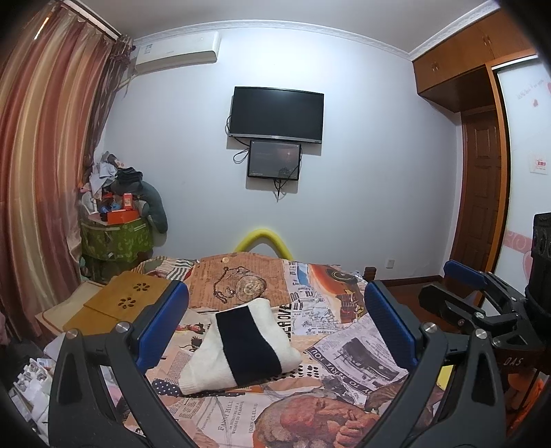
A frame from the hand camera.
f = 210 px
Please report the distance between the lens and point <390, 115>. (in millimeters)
1601 mm, roughly.
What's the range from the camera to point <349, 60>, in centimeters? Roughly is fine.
Depth: 148 cm.
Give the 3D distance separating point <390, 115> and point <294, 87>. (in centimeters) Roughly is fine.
Around 94 cm.
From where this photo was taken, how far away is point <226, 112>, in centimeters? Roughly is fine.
Around 154 cm.
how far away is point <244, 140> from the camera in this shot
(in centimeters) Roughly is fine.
160 cm, roughly.
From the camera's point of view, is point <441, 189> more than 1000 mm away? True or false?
True
